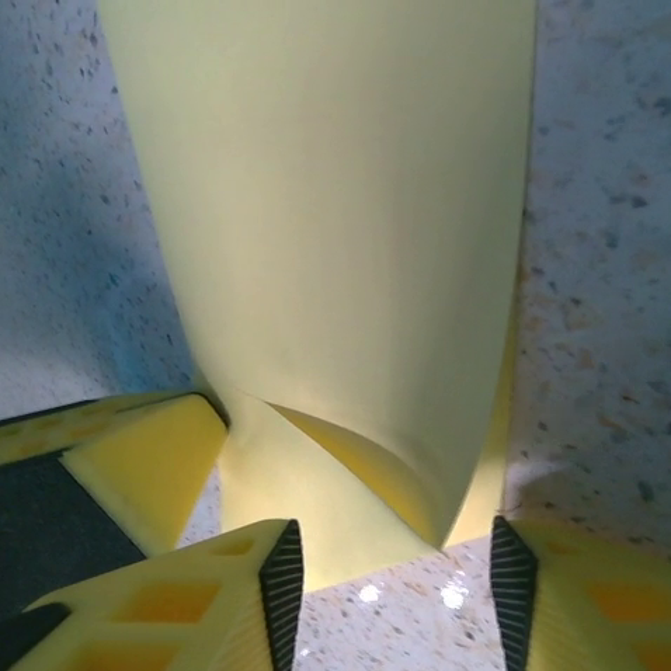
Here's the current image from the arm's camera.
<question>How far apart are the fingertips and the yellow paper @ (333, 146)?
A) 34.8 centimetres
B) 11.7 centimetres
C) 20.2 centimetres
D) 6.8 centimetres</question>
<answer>D</answer>
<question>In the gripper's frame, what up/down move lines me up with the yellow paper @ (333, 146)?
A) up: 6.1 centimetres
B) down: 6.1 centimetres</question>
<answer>A</answer>
